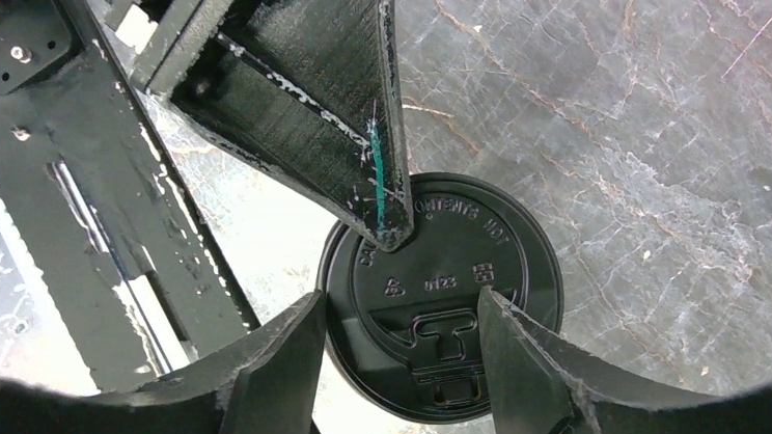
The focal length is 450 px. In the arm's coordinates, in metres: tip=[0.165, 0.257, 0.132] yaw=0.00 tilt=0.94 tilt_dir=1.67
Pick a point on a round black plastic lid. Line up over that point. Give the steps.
Round black plastic lid: pixel (403, 293)
Spot straight below the gripper: (403, 299)
Offset right in the picture: about 0.000 m
Offset up in the picture: about 0.003 m
Picture right, in the arm's axes = (cos(yaw), sin(yaw)) = (cos(0.00), sin(0.00)) = (1.000, 0.000)
Picture up, in the arm's axes = (-sin(yaw), cos(yaw)) = (0.000, 1.000)
Move = offset right * picture right + offset up * picture up = 0.000 * (1.000, 0.000) + 0.003 * (0.000, 1.000) = (0.000, 0.003) m
Goal = tip + move = (0.165, 0.257) + (0.000, 0.003) = (0.165, 0.260) m
Distance to move = sqrt(0.000^2 + 0.003^2) = 0.003 m
Lined up before moving (within 0.02 m)? 0.003 < 0.02, so yes
